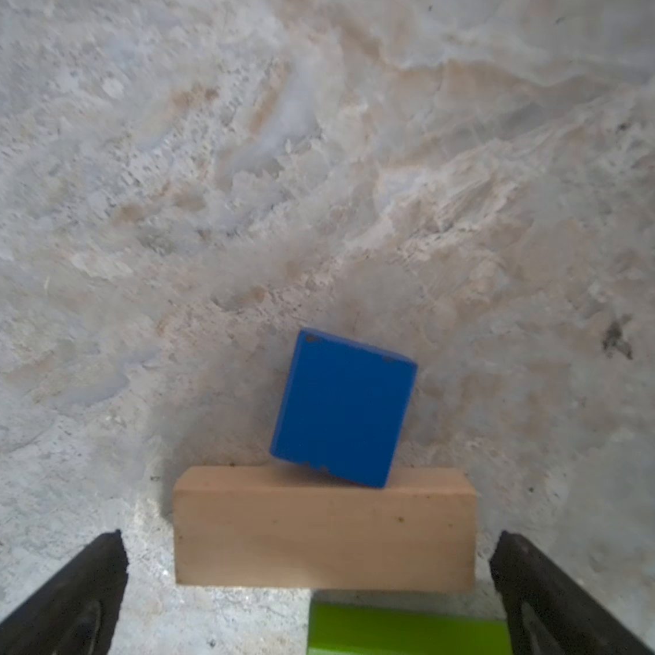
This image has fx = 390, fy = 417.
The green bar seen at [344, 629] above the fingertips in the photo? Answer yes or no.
No.
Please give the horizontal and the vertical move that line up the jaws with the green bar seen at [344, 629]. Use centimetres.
To point right at the green bar seen at [344, 629], I need to shift 1.1 centimeters right and 2.9 centimeters down.
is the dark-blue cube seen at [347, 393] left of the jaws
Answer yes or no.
no
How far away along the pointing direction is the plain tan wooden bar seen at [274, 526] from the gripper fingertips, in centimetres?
The forward distance from the fingertips along the approach axis to the plain tan wooden bar seen at [274, 526] is 0.7 centimeters.
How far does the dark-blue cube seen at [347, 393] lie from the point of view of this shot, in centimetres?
The distance from the camera to the dark-blue cube seen at [347, 393] is 9.5 centimeters.
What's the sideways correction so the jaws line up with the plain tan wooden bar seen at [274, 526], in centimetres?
Taken left-right from the claw, the plain tan wooden bar seen at [274, 526] is located 0.7 centimeters left.
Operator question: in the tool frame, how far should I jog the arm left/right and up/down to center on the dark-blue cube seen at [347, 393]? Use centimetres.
In the gripper's own frame, pointing the fingers straight at the dark-blue cube seen at [347, 393] calls for a shift of 1.1 centimeters right and 3.3 centimeters up.
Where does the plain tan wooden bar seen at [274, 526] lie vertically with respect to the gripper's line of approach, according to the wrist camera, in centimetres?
The gripper-frame vertical offset from the gripper line to the plain tan wooden bar seen at [274, 526] comes out to 0.2 centimeters up.
